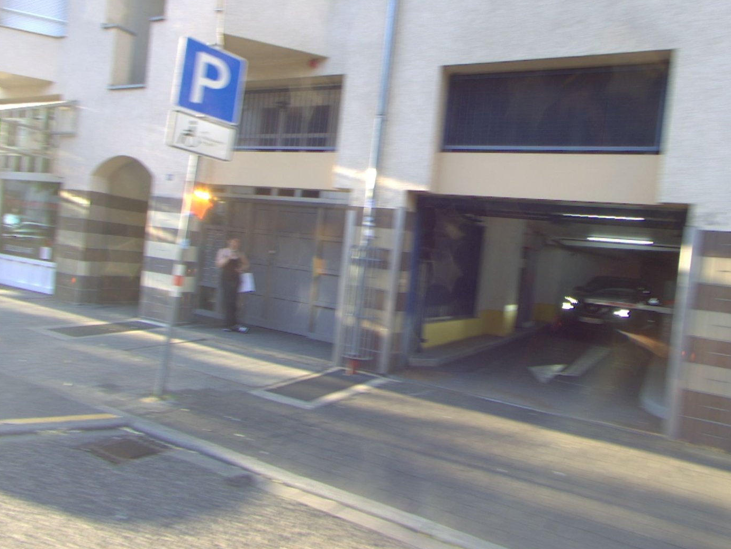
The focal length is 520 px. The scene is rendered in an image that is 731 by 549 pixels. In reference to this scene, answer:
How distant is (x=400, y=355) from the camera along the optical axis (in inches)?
269

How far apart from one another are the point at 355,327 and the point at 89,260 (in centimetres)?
613

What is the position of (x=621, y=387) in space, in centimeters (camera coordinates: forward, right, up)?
(739, 378, -160)

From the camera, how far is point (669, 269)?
80.7 feet

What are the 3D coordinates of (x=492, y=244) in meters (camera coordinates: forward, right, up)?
(10.60, 2.64, 0.60)

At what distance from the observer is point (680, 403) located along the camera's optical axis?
4872 mm

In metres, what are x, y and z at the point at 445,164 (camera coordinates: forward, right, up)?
(6.47, 1.01, 1.32)

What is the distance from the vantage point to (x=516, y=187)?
5.98 metres

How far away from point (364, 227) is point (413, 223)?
641 millimetres

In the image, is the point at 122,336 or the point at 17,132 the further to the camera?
the point at 17,132

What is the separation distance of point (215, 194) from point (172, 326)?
474cm

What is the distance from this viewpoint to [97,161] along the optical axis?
990 cm

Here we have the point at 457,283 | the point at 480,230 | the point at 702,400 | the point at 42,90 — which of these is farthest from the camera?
the point at 42,90

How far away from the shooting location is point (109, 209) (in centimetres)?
1061

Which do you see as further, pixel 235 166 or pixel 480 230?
pixel 480 230

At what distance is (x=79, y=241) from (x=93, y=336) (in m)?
3.11

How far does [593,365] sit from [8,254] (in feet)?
39.8

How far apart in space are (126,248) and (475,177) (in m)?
7.77

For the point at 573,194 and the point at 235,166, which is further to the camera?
the point at 235,166

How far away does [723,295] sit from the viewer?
470 centimetres

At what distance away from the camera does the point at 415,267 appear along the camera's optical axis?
23.0 ft

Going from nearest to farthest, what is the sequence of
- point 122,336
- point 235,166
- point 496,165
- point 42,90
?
point 496,165, point 235,166, point 122,336, point 42,90

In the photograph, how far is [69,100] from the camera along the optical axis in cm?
1040
